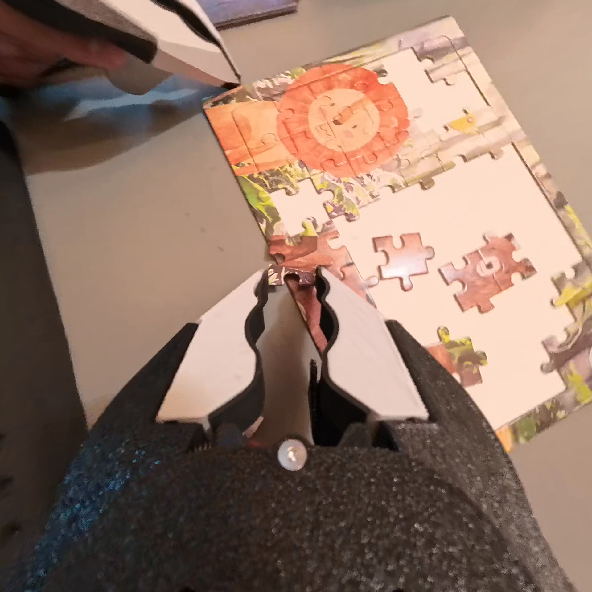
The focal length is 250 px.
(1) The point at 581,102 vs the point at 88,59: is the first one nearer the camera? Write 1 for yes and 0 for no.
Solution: 0
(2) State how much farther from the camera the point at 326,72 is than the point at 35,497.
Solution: Roughly 2.6 in.
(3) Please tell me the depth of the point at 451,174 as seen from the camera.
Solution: Roughly 7.3 in.
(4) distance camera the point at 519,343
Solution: Roughly 6.7 in.
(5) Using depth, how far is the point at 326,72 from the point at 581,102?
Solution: Roughly 8.2 in.
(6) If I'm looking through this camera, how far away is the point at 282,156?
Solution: Roughly 7.0 in.
